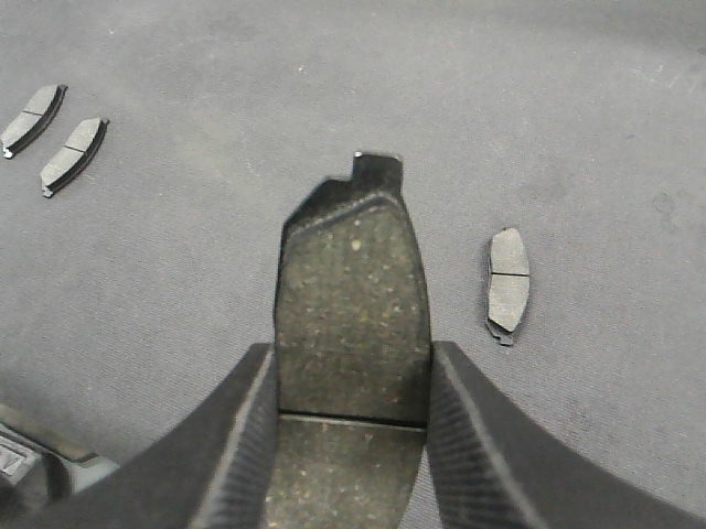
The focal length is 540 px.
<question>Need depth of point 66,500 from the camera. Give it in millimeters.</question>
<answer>Approximately 67 millimeters</answer>
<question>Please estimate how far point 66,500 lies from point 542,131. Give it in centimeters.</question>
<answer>Approximately 57.6 centimeters</answer>
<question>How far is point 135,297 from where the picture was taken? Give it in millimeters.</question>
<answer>Approximately 537 millimeters</answer>
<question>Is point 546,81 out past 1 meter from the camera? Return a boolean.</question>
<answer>False</answer>
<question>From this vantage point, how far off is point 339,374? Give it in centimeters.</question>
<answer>Approximately 11.7 centimeters</answer>
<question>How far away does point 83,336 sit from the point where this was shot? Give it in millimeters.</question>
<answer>Approximately 525 millimeters</answer>
